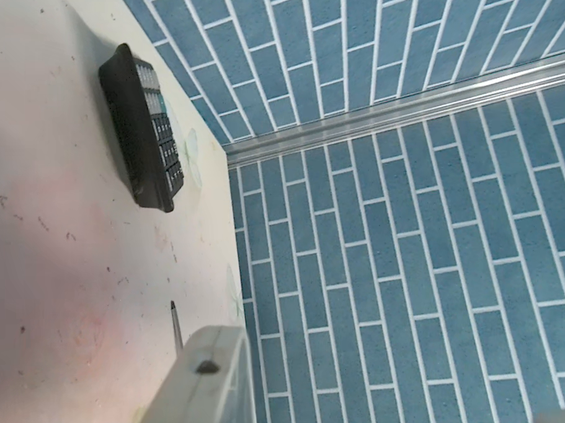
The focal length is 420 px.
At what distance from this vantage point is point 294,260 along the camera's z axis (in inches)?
29.64

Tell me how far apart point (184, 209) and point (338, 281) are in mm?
351

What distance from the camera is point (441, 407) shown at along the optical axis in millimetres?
656

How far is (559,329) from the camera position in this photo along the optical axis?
2.166 ft

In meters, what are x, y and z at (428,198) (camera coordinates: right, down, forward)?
(0.230, -0.014, 0.742)

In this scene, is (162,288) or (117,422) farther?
(162,288)

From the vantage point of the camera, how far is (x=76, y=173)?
0.884 ft

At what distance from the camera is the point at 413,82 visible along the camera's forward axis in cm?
73.4

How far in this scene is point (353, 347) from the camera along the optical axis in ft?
2.29

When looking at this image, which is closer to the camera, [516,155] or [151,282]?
[151,282]

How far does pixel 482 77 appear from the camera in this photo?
75.0cm

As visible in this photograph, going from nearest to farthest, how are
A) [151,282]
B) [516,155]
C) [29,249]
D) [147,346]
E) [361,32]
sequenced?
[29,249], [147,346], [151,282], [361,32], [516,155]

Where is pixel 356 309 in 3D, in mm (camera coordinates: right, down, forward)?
(116, 157, 715)

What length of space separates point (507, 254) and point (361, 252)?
0.21m

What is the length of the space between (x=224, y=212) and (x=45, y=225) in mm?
434

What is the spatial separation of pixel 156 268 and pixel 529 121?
64.4cm

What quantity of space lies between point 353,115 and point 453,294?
0.32 meters

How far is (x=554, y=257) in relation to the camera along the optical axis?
0.69 meters

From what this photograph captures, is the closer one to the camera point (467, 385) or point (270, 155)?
point (467, 385)

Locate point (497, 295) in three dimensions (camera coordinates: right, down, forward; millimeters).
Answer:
(313, 123, 685)

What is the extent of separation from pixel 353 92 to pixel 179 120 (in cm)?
32.7

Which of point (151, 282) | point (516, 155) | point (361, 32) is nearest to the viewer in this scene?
point (151, 282)

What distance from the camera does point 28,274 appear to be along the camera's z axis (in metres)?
0.20
